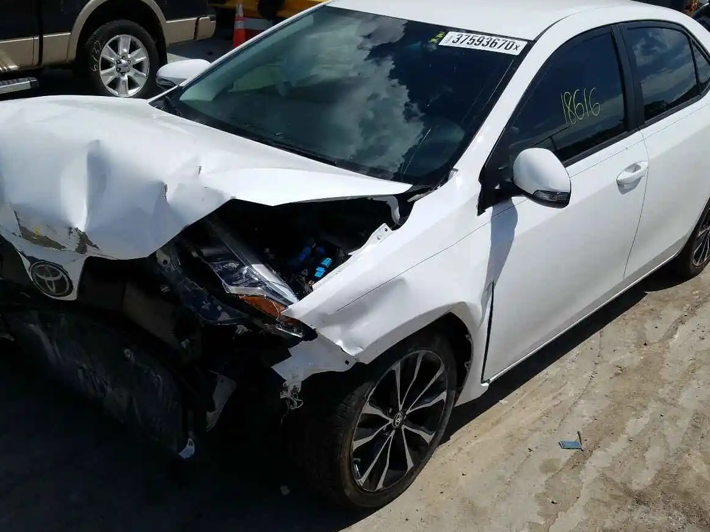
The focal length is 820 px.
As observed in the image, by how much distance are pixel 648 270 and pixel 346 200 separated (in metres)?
2.38

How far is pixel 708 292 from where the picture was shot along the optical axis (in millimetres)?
5417

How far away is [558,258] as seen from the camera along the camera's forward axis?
357 centimetres

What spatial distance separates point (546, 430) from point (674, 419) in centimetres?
71

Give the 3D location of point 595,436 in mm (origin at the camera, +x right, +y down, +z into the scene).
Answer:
(1143, 811, 3883)

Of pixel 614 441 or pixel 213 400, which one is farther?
pixel 614 441

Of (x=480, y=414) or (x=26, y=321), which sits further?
(x=480, y=414)

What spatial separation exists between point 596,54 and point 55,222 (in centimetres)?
255

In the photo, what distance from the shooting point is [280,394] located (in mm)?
2710

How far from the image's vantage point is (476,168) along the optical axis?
3173 millimetres

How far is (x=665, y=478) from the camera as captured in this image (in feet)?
11.9

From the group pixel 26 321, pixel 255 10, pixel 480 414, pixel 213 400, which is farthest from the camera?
pixel 255 10

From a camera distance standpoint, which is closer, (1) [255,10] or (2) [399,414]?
(2) [399,414]

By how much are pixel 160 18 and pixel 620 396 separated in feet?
20.5

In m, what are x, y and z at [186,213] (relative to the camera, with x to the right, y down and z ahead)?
(-0.54, -0.17, 2.62)

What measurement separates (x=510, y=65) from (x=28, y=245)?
79.9 inches

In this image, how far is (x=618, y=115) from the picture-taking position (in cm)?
395

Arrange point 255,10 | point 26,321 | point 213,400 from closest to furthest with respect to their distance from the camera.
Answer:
point 213,400 → point 26,321 → point 255,10

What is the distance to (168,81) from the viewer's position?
4.37 meters

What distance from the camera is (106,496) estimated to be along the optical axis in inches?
126

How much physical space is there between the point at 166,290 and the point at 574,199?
183 cm

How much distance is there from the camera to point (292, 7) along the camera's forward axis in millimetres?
11842

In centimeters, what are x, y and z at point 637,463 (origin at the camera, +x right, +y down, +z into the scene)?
(129, 90, 372)
